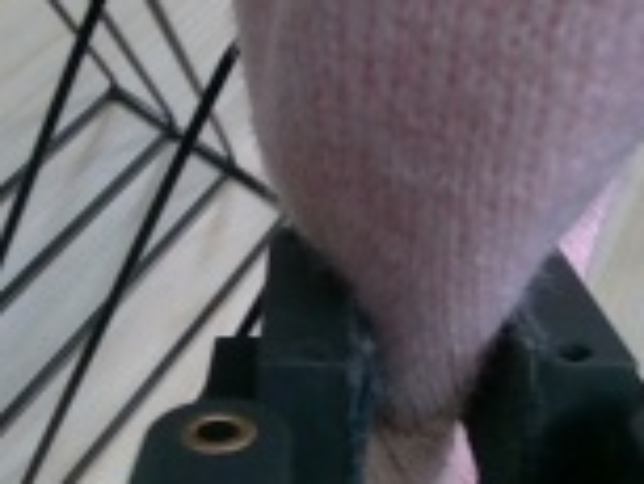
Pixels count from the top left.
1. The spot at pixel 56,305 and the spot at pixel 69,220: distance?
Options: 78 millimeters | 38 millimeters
38 millimeters
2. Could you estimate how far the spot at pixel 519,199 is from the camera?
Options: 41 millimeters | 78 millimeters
78 millimeters
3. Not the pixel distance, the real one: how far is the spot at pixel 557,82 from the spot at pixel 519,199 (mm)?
12 millimeters.
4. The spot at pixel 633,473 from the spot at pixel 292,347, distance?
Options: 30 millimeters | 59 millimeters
30 millimeters
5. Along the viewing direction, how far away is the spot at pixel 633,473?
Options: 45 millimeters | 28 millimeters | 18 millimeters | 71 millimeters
71 millimeters
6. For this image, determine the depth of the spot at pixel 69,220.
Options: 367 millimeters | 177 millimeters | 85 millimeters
367 millimeters
